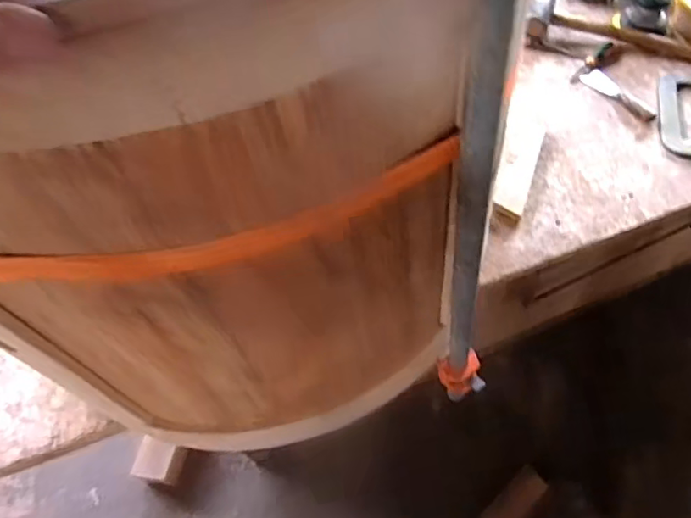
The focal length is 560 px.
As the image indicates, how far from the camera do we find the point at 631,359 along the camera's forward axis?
1421mm

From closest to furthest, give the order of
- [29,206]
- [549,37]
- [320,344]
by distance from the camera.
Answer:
[29,206], [320,344], [549,37]

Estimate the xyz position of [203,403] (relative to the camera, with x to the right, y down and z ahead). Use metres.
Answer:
(-0.125, 0.132, 0.563)

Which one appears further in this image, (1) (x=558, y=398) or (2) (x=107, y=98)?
(1) (x=558, y=398)

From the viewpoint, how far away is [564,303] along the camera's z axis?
1.371 m

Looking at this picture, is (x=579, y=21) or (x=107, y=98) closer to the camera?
(x=107, y=98)

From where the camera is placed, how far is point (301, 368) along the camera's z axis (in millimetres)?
534

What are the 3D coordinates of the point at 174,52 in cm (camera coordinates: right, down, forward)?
(-6.8, -8.5, 24.2)

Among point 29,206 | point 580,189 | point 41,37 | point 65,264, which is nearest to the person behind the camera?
point 41,37

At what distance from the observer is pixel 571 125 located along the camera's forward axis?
0.907 m

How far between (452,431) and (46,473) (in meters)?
0.970

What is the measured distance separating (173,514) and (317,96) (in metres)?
1.401

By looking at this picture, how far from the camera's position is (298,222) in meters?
0.369

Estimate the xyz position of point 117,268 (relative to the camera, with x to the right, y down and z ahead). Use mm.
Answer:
(-131, 4, 365)

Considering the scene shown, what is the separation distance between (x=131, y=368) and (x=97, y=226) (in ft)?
0.691

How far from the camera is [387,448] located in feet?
4.480

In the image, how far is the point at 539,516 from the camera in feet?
4.236

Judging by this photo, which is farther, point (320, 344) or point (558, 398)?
point (558, 398)

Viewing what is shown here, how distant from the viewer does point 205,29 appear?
0.240 meters

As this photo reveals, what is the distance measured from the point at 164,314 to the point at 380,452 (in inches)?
41.58

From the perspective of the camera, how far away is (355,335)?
1.716ft

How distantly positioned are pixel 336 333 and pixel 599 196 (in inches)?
21.95

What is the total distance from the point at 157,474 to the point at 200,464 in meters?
0.098
